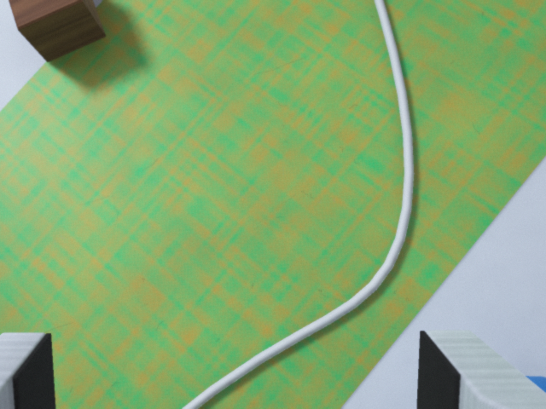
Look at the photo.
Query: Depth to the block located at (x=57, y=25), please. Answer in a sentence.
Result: From the viewpoint of this photo, the block located at (x=57, y=25) is 11.2 in away.
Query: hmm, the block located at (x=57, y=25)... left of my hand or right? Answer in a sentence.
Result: The side of the gripper that the block located at (x=57, y=25) is on is the left.
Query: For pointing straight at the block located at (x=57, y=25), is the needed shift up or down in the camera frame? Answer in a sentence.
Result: To point straight at the block located at (x=57, y=25), the robot's hand shifts in its camera picture up.
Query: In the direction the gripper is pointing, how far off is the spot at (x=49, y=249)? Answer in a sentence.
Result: The gripper's remaining advance to be level with the spot at (x=49, y=249) is 6.1 in.
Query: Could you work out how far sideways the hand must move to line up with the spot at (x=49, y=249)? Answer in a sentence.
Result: The left/right gap between the gripper fingers and the spot at (x=49, y=249) measures 3.3 in left.
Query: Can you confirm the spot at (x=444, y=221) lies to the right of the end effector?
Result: Yes.
